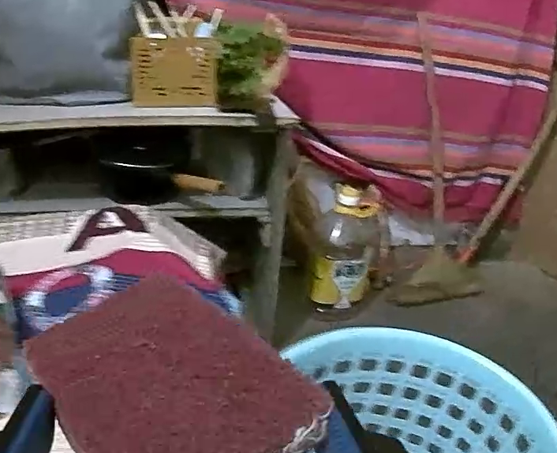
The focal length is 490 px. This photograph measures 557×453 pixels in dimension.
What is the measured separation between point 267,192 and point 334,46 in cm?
54.0

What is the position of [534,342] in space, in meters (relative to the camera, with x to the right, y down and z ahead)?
(0.754, 0.308, 1.239)

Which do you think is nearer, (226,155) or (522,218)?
(226,155)

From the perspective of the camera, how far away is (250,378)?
0.375 ft

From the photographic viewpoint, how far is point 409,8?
1.257 m

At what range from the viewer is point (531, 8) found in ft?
4.178

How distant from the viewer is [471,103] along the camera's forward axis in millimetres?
1384

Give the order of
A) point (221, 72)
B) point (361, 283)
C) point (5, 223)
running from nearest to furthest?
point (5, 223), point (221, 72), point (361, 283)

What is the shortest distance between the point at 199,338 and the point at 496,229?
163.4cm

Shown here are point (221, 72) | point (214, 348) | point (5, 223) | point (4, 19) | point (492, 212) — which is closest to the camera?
point (214, 348)

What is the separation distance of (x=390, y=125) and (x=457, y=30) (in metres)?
0.368

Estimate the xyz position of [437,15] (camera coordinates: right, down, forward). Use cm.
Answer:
(48.7, -61.1, 128.0)

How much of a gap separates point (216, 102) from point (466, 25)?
0.885 metres

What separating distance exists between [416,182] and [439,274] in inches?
10.91

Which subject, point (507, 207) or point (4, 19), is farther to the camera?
point (507, 207)

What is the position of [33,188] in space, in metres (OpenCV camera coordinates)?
(-0.524, -0.090, 0.956)

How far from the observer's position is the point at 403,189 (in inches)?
56.54

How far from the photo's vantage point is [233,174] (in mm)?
946

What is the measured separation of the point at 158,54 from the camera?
2.687ft

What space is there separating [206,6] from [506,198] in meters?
1.082

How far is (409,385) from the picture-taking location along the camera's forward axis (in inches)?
15.52

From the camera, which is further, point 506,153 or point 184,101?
point 506,153

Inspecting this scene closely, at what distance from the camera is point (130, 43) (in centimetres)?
79.9
